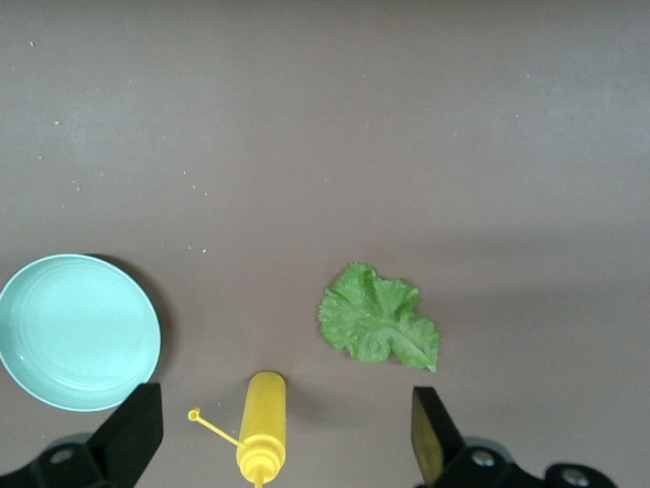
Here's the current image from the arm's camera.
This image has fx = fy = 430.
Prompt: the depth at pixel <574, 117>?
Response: 49.8 centimetres or so.

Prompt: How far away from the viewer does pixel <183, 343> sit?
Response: Around 53.5 centimetres.

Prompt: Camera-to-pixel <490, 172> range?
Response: Roughly 50.7 centimetres.

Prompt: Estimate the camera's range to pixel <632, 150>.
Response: Depth: 50.6 centimetres.

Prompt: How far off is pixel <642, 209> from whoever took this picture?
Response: Its depth is about 51.8 centimetres.

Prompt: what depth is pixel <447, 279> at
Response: It's 52.9 centimetres away.

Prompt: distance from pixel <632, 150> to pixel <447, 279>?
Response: ~26.5 centimetres

